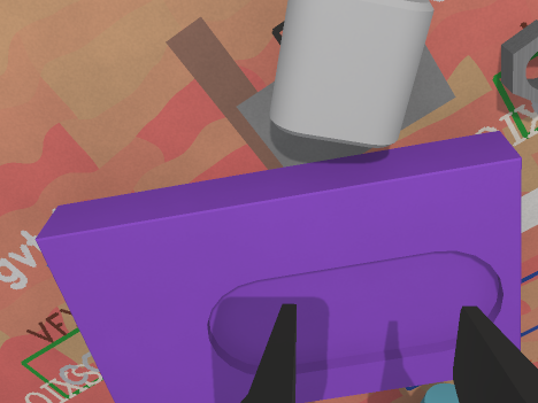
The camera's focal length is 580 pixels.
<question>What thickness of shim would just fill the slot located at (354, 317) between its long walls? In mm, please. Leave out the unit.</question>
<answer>41</answer>
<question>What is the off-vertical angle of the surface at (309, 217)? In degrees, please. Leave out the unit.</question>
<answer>90</answer>
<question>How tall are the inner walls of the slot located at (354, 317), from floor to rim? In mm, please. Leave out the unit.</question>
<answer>4</answer>
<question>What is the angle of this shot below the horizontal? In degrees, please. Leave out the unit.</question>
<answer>60</answer>
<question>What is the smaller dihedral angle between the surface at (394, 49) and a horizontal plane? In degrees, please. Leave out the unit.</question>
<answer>4</answer>
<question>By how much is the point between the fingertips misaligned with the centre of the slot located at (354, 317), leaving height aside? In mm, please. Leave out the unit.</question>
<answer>45</answer>
